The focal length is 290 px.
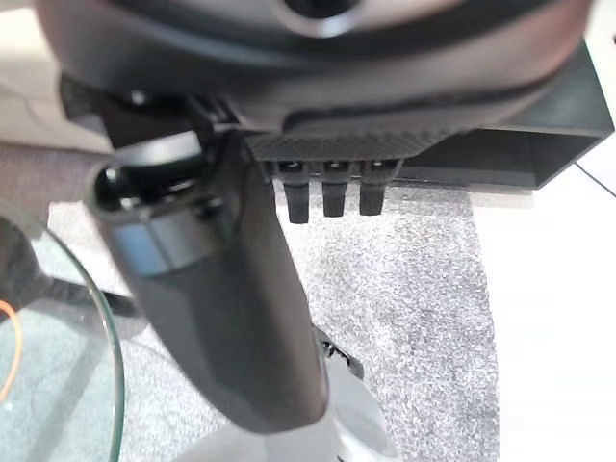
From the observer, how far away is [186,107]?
55mm

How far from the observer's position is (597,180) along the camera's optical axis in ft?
2.10

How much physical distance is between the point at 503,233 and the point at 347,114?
689mm

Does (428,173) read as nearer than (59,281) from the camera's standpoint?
No

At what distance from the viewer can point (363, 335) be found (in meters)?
0.56

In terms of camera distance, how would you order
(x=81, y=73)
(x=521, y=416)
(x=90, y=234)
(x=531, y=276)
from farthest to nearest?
1. (x=90, y=234)
2. (x=531, y=276)
3. (x=521, y=416)
4. (x=81, y=73)

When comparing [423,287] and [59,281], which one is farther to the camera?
[423,287]

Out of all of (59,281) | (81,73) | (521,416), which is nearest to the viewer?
(81,73)

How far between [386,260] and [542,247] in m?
0.32

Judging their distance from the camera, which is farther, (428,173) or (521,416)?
(428,173)

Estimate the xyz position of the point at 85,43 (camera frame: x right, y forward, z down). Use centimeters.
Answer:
(-3.5, 4.7, -3.2)

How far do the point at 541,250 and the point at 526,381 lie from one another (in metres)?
0.26

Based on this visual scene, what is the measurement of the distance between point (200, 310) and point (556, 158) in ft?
2.50

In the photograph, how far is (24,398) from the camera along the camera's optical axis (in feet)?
0.82

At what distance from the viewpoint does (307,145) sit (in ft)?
0.28

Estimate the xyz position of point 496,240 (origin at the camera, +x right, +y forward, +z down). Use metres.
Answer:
(0.403, 0.608, 0.000)

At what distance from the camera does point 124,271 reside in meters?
0.06

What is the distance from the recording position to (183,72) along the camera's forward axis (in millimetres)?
50

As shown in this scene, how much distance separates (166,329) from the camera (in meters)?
0.07

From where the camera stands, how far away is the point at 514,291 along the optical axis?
572 millimetres

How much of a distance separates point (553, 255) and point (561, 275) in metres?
0.04

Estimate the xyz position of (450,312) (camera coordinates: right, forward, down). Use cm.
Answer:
(28.5, 56.3, 14.1)

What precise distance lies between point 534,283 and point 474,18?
0.69 meters
